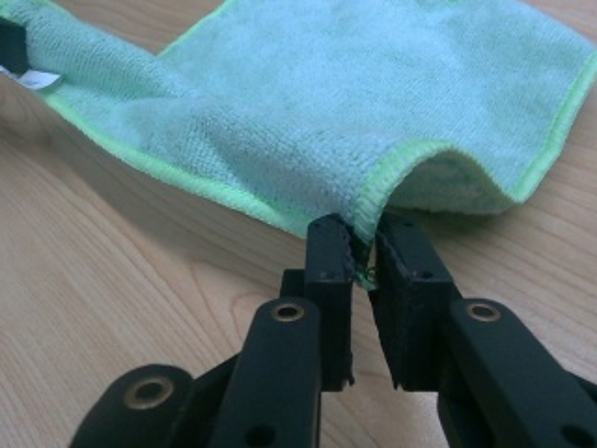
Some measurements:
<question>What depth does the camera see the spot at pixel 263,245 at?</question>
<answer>Maybe 0.165 metres.</answer>
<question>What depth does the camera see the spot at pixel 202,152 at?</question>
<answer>Maybe 0.138 metres.</answer>
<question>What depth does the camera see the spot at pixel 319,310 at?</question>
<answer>Maybe 0.069 metres.</answer>
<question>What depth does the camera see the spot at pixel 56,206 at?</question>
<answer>Maybe 0.210 metres.</answer>
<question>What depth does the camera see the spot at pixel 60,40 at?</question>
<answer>Maybe 0.200 metres.</answer>
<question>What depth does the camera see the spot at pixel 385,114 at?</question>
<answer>Maybe 0.188 metres.</answer>
